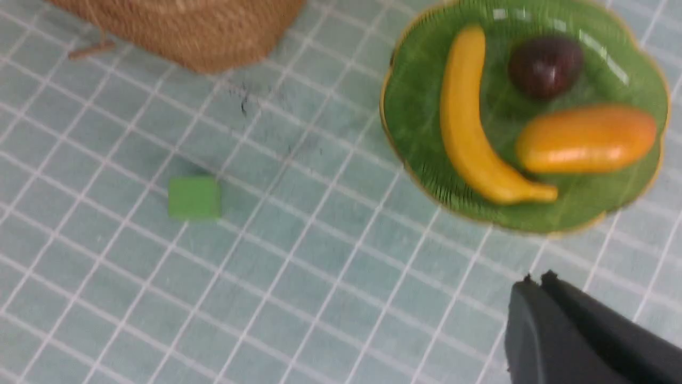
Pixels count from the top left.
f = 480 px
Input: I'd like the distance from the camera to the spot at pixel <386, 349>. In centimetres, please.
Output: About 41.3 centimetres from the camera.
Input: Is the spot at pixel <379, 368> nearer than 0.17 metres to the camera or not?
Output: no
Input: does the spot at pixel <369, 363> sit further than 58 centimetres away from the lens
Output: no
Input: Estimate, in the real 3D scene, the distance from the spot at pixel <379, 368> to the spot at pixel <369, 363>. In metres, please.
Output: Roughly 0.009 metres.
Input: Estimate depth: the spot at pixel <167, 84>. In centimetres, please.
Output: Maybe 47.0 centimetres.
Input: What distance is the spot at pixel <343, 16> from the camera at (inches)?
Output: That's 19.3 inches.
